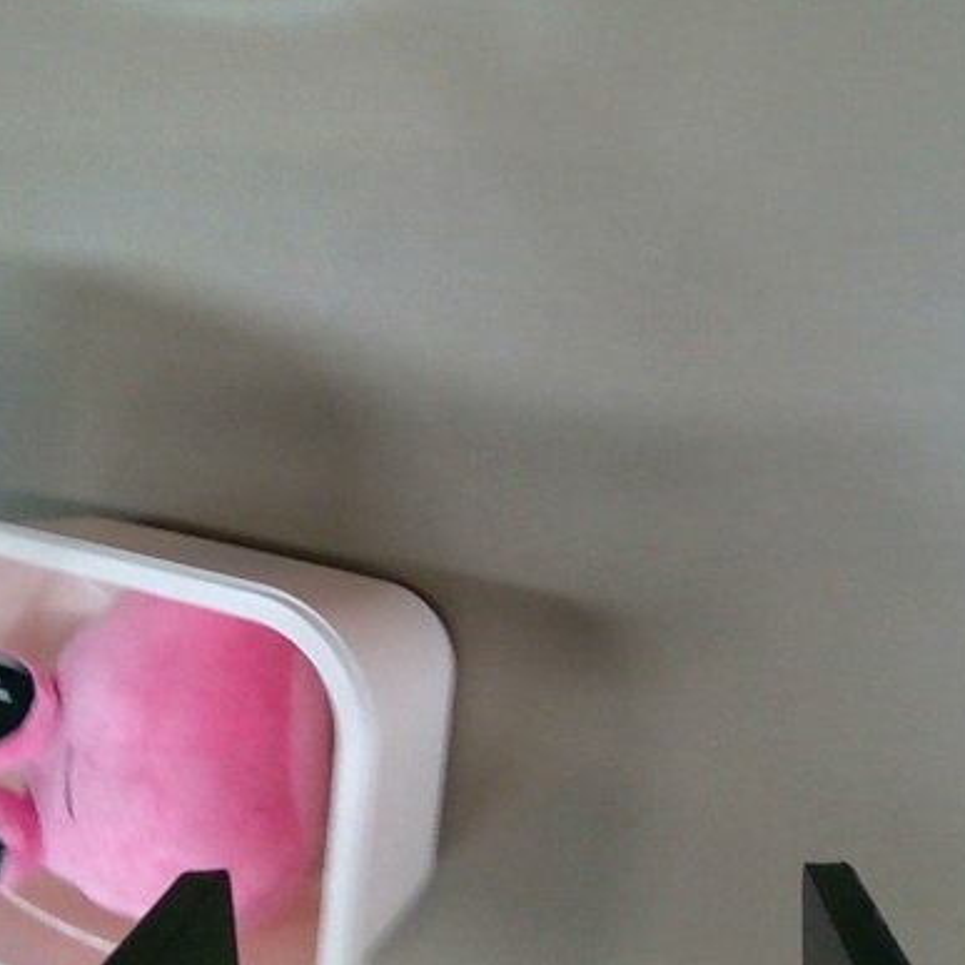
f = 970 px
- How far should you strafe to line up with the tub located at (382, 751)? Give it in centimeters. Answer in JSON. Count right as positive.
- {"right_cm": -7.6}
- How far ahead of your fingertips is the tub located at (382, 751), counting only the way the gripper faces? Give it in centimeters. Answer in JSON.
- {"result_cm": 25.9}
